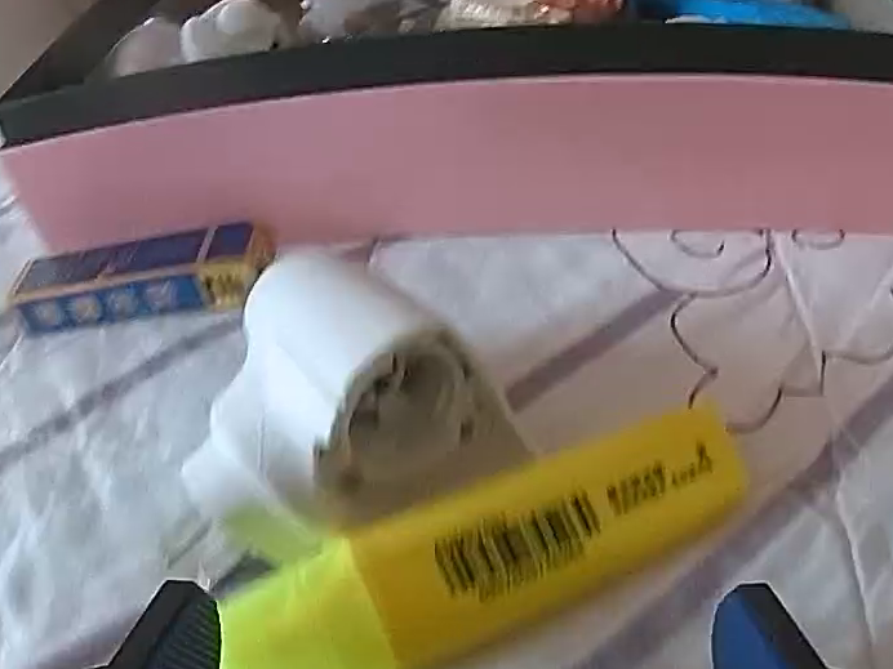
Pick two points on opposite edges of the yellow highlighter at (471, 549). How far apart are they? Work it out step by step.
Actual span ≈ 2.6 cm
Opposite edges: (449, 496), (506, 633)
Span in the image = √((506 − 449)² + (633 − 496)²) = 148 px
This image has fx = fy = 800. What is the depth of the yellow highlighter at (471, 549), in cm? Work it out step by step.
Distance = focal length × actual span ÷ span in the image = 800 × 2.6 ÷ 148 = 14.1 cm
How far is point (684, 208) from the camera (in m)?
0.199
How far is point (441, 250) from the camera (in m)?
0.210
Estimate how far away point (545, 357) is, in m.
0.180
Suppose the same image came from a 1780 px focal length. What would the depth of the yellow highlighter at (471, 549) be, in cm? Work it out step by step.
Distance = focal length × actual span ÷ span in the image = 1780 × 2.6 ÷ 148 = 31.3 cm
